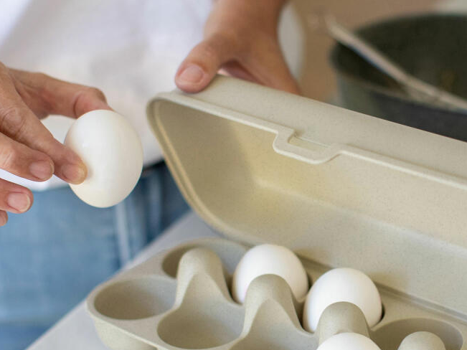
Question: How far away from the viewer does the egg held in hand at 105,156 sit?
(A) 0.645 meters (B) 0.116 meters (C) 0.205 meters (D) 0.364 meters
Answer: A

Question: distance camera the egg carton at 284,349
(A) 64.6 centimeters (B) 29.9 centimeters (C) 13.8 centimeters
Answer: A

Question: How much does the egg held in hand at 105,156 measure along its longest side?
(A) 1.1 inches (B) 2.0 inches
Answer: B

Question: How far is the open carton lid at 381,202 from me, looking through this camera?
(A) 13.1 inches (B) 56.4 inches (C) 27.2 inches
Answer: C

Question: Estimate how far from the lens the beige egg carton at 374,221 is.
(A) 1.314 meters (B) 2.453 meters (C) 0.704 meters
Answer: C

